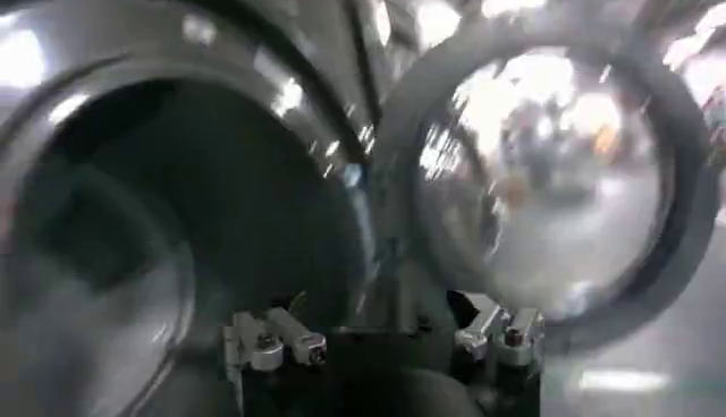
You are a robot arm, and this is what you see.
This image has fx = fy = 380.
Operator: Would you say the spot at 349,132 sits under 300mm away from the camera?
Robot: No.
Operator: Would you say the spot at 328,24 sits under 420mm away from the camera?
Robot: No.
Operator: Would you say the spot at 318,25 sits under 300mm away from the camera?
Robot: No.
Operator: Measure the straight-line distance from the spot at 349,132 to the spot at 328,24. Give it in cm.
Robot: It's about 20.1cm.
